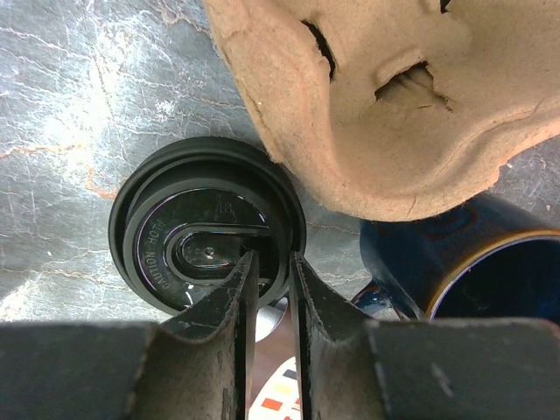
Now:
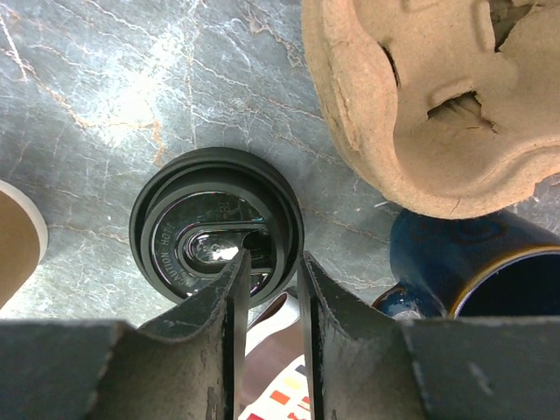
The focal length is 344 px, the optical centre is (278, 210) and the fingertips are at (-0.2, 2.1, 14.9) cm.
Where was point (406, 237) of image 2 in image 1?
[373, 231]
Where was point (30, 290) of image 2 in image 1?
out of view
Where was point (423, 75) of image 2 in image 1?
[363, 51]
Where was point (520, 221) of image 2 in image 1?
[491, 203]
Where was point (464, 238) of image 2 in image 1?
[432, 231]
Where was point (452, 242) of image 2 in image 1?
[421, 237]
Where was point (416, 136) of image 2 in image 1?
[365, 123]
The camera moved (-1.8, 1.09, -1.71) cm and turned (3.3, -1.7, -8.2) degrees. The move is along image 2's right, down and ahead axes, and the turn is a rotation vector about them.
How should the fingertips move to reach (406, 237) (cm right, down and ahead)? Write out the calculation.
In image 1: (373, 231)
Lens distortion: small
Corrected for the turn = (373, 231) rotated by (-3.3, 1.7, 8.2) degrees = (379, 265)
Disparity in y = 265 - 237 = 28 px
Pixels from centre = 265 - 210 = 55 px
Depth = (focal length * move down - pixels from centre * move ahead) / disparity = (344 * 1.09 - 55 * (-1.71)) / 28 = (374.96 - (-94.05)) / 28 = 469.01 / 28 = 16.8 cm
Right of the camera = (x - centre x) * depth / focal length = (406 - 278) * 16.8 / 344 = 6.3 cm
Down from the camera = (y - centre y) * depth / focal length = (237 - 210) * 16.8 / 344 = 1.3 cm
From the fingertips = (right, down, depth) - fingertips = (6.3, 1.3, 16.8) - (-0.2, 2.1, 14.9) = (6.5, -0.8, 1.9) cm
Between the fingers? no
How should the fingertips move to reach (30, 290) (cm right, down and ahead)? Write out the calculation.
In image 1: out of view, so can't triangulate
Depth ~ 20.2 cm
Right of the camera ~ -14.8 cm
Down from the camera ~ 4.7 cm
From the fingertips = (right, down, depth) - fingertips = (-14.8, 4.7, 20.2) - (-0.2, 2.1, 14.9) = (-14.6, 2.6, 5.3) cm
Between the fingers? no
